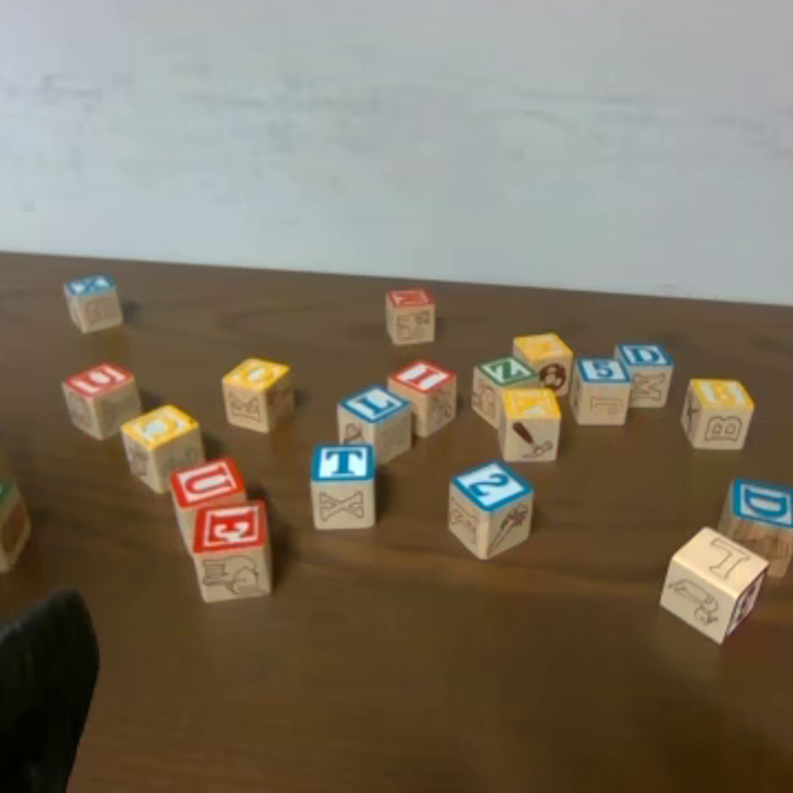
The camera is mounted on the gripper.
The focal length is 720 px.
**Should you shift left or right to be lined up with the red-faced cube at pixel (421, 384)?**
Left

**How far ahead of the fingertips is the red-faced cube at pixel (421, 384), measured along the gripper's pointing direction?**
30.8 centimetres

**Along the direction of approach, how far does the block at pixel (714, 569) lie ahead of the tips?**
17.0 centimetres

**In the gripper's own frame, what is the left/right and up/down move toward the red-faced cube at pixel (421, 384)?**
Left by 1.7 centimetres and down by 9.6 centimetres

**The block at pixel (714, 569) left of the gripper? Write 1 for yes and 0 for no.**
0

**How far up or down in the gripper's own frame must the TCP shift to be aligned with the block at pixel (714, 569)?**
Down by 12.0 centimetres

